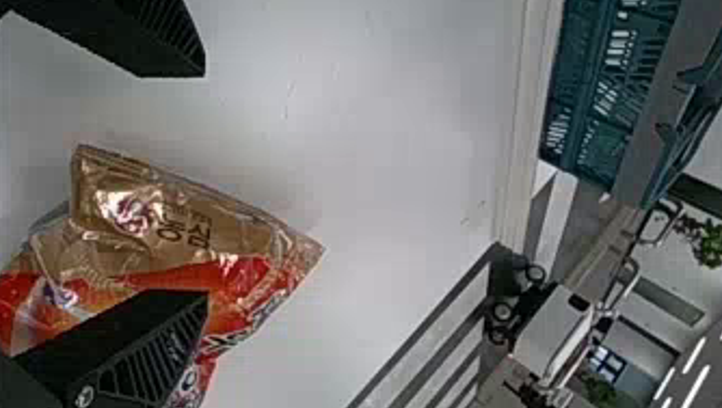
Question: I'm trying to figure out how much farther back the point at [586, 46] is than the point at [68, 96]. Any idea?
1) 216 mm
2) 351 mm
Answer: 1)

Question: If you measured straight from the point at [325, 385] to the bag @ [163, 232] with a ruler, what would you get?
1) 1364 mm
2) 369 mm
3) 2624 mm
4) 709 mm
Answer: 2)

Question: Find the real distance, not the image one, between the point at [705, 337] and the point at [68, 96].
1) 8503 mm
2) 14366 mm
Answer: 2)

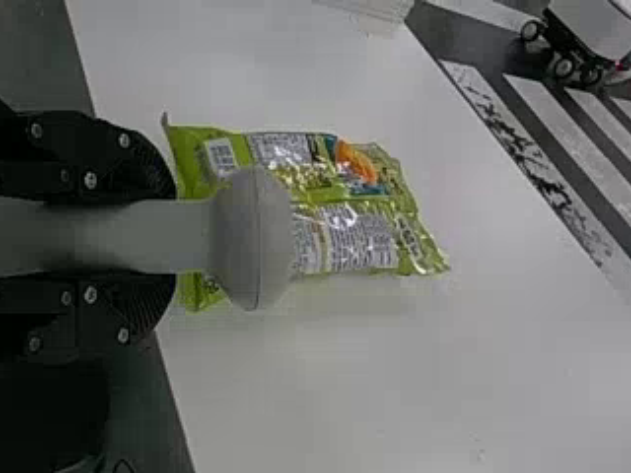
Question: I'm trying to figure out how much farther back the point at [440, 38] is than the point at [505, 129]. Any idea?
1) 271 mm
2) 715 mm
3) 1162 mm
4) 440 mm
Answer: 4)

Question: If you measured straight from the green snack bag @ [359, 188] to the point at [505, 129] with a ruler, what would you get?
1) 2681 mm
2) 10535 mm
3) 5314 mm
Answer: 1)

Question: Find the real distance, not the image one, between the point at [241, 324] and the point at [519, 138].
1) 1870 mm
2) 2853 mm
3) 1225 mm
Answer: 2)

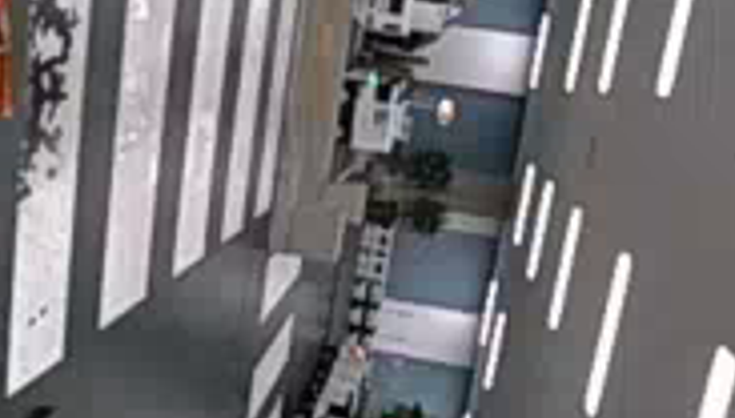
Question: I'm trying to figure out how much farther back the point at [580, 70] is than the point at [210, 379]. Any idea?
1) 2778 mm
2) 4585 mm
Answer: 2)

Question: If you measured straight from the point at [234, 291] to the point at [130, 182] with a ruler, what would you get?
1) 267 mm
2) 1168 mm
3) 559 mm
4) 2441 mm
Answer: 4)

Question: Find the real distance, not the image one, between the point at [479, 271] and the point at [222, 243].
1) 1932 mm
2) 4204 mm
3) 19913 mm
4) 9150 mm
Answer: 4)

